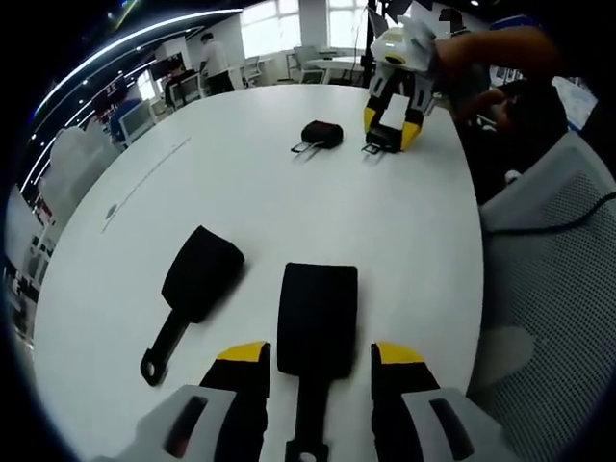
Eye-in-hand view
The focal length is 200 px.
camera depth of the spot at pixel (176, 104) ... 68.8 inches.
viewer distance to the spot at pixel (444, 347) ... 4.7 inches.
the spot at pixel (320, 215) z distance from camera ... 7.7 inches.
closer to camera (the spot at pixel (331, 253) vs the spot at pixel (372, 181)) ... The spot at pixel (331, 253).
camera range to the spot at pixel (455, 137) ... 11.9 inches.
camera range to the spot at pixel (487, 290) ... 5.9 inches.
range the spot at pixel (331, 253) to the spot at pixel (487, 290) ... 6.5 inches.
